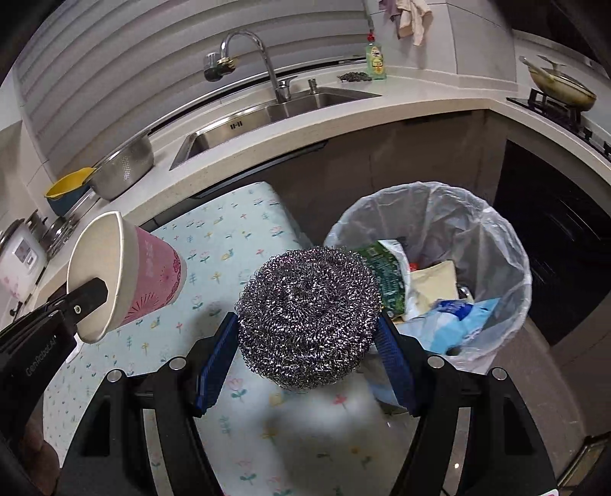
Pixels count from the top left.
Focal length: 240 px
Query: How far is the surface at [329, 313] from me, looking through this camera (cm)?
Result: 10.5 cm
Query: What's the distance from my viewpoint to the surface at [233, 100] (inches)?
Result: 30.0 in
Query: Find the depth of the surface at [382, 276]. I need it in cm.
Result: 33.7 cm
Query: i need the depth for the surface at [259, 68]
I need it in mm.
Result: 741 mm
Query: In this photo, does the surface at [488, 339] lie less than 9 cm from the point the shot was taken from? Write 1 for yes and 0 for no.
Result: 0
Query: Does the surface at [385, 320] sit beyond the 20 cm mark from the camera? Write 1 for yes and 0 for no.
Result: 0
